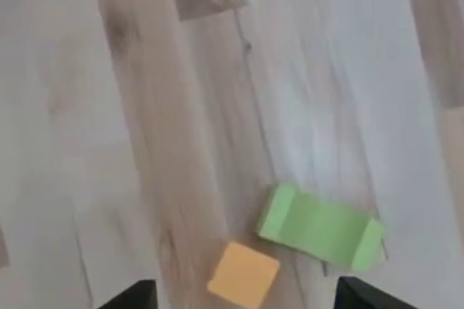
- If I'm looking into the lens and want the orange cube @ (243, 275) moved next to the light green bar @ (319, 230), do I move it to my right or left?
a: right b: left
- b
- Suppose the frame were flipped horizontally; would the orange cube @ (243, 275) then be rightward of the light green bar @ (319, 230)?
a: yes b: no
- a
